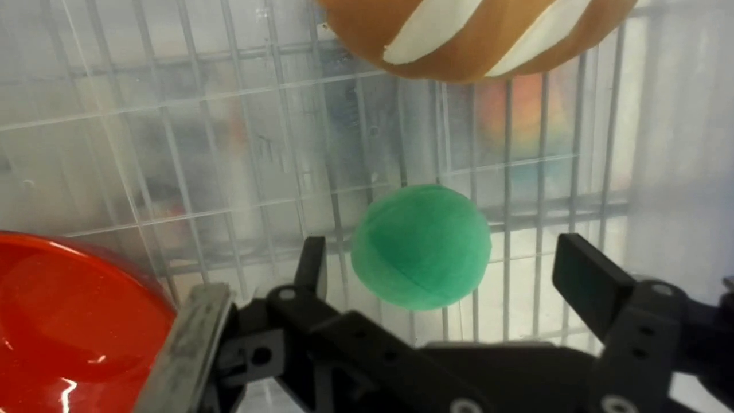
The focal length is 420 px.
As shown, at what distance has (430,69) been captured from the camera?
0.174 meters

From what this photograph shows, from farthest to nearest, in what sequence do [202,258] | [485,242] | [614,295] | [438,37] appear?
[202,258]
[485,242]
[438,37]
[614,295]

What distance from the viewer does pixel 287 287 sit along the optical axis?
117 millimetres

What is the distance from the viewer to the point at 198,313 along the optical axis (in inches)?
4.09

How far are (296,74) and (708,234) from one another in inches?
10.71

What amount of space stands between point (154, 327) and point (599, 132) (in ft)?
0.902

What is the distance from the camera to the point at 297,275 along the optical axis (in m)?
0.127

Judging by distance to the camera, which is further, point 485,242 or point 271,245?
point 271,245

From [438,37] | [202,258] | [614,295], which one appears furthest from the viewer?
[202,258]

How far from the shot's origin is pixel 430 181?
0.792 ft

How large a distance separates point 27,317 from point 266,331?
210 millimetres

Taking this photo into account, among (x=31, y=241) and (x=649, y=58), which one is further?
(x=649, y=58)

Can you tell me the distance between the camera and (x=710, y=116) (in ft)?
0.792

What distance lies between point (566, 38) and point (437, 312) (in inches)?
6.91

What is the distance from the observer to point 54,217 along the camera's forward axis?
229 mm

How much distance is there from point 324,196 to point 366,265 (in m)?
0.059

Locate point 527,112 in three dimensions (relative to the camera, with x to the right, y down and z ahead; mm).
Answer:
(88, -53, 233)

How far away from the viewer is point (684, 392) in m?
0.283

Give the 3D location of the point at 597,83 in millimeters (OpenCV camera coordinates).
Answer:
(125, -68, 230)

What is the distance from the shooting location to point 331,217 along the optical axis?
24.4cm

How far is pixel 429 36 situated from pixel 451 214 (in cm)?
7.7

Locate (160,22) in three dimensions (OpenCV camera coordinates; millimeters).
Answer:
(-100, -89, 202)

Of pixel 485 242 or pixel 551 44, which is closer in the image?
pixel 551 44
